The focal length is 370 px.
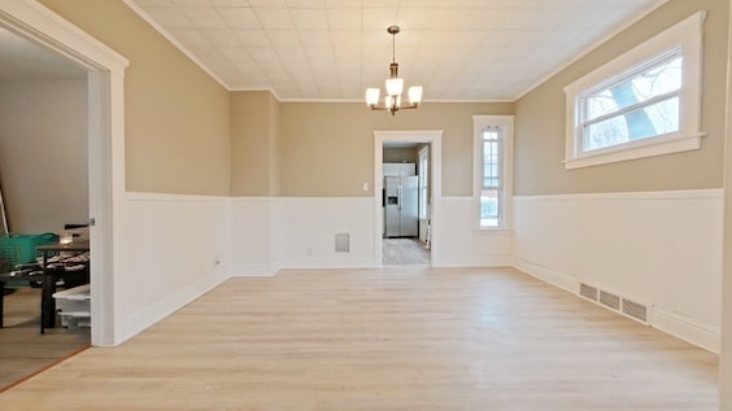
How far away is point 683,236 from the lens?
9.25 ft

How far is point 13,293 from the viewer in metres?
4.17

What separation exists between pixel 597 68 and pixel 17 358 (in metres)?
5.46

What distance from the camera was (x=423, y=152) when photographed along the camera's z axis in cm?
938

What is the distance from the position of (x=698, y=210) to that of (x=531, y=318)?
1.48m

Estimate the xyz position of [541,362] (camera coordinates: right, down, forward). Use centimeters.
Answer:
(114, 102, 243)

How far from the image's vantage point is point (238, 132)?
524cm

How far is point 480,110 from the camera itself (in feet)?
19.3

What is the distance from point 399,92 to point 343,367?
2.50 meters

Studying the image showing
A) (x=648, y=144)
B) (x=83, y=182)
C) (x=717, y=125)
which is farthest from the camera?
(x=83, y=182)

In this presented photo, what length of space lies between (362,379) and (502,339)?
1232 millimetres

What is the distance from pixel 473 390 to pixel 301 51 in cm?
345

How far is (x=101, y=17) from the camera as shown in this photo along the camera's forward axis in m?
2.62

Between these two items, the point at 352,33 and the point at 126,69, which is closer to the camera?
the point at 126,69

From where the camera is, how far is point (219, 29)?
337 centimetres

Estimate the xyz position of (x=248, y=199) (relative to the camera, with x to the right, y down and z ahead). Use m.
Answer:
(-1.66, -0.09, 5.27)

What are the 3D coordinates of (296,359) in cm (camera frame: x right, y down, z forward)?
(-46, 102, 247)

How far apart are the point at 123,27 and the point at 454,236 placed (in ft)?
15.9

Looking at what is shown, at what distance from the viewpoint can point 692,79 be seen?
2.72 metres

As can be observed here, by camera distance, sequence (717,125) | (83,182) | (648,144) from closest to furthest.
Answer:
1. (717,125)
2. (648,144)
3. (83,182)

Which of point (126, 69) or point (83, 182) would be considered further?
point (83, 182)

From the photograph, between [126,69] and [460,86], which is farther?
[460,86]

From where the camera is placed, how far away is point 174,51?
11.9ft
